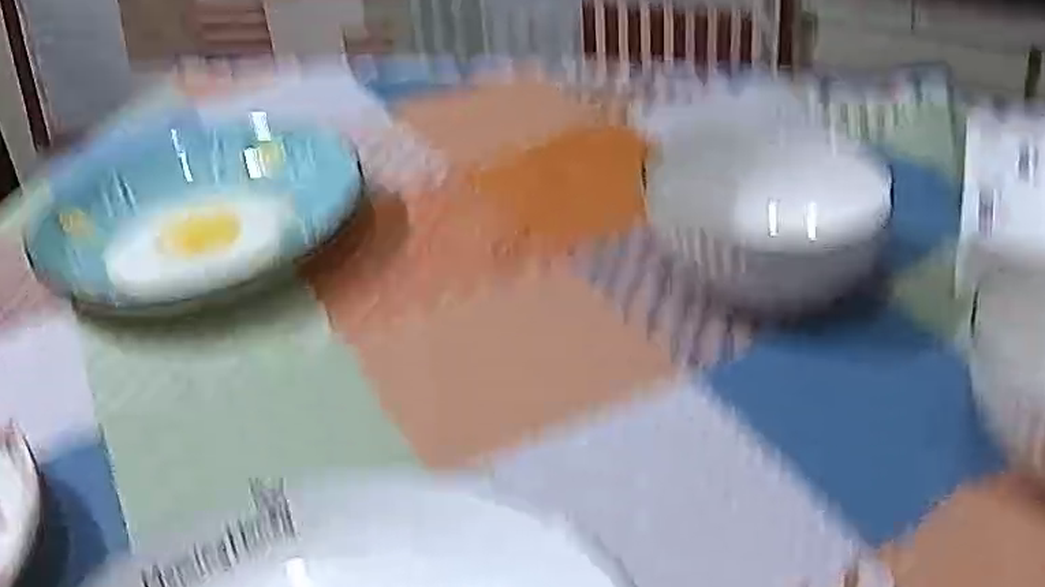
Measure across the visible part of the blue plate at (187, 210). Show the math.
Physical span ≈ 19.3 cm
Opposite edges: (29, 254), (360, 169)
Span in pixels = sqrt((360 - 29)^2 + (254 - 169)^2) = 342 px
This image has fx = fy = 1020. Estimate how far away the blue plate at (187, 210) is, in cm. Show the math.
Depth = focal length * physical span / span in pixels = 1020 * 19.3 / 342 = 57.6 cm
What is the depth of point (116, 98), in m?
1.711
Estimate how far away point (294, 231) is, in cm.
55.7
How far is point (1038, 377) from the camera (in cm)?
36.4
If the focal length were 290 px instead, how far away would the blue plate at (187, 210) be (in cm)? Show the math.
Depth = focal length * physical span / span in pixels = 290 * 19.3 / 342 = 16.4 cm
